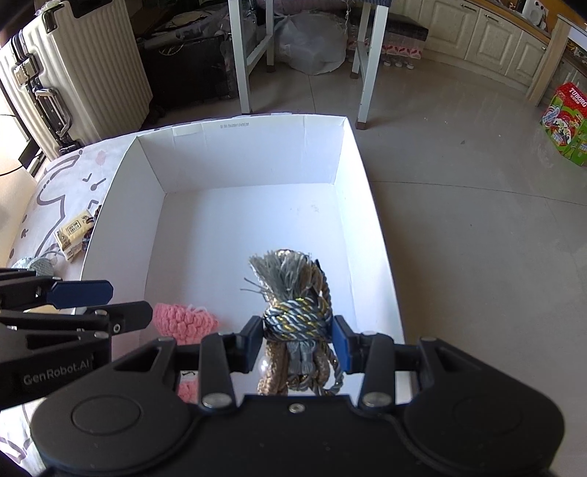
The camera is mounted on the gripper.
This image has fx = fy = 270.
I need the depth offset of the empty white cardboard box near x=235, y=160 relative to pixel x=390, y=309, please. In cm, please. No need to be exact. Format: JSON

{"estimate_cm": 14}

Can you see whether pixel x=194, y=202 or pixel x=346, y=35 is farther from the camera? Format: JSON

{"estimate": "pixel x=346, y=35"}

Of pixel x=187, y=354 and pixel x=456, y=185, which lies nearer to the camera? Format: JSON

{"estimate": "pixel x=187, y=354"}

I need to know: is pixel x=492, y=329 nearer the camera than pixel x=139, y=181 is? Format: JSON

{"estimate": false}

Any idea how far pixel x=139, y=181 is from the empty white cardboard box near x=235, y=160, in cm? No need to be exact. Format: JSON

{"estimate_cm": 13}

